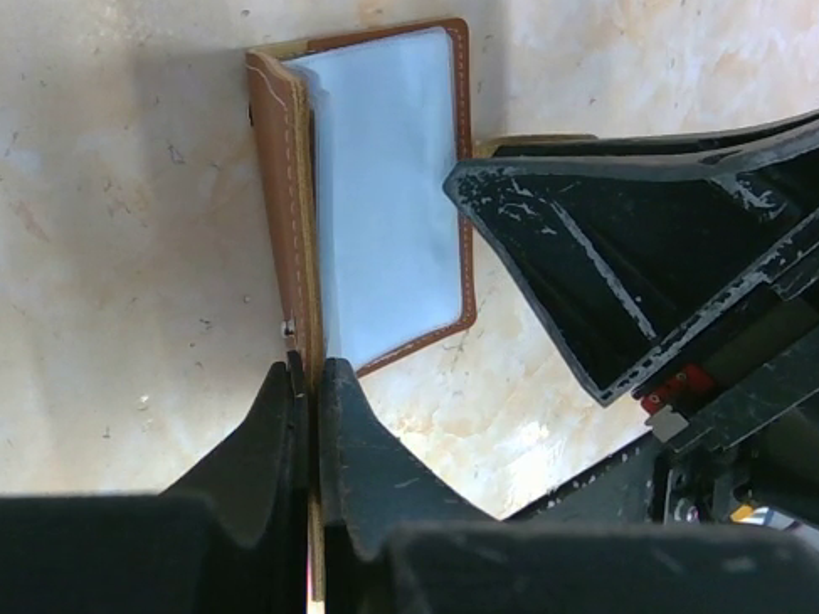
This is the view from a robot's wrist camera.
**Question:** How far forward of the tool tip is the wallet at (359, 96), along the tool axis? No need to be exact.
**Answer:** approx. 9 cm

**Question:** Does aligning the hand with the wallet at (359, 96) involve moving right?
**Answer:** yes

